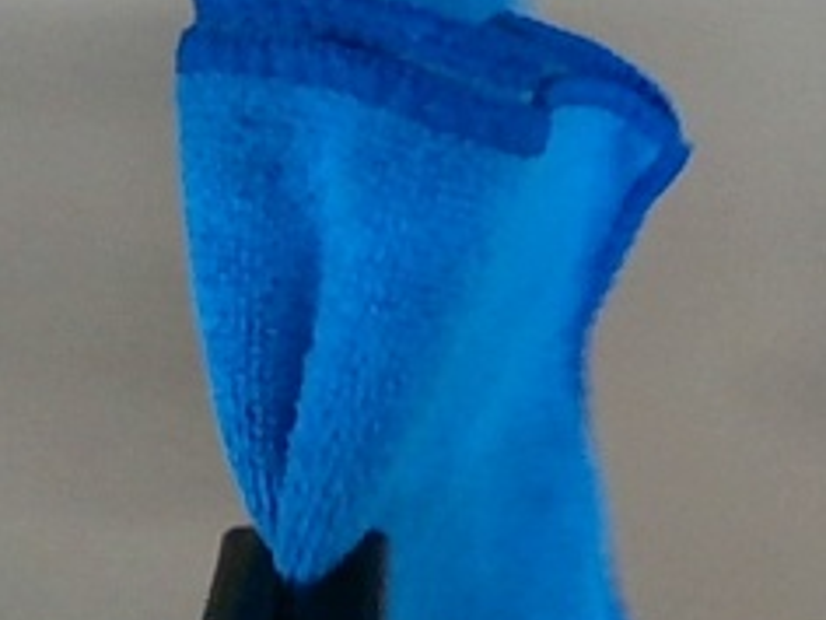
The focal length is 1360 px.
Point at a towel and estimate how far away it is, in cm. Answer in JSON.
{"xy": [428, 173], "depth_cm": 15.4}
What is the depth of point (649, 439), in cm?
42.0
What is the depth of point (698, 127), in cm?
40.2
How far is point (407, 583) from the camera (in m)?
0.16
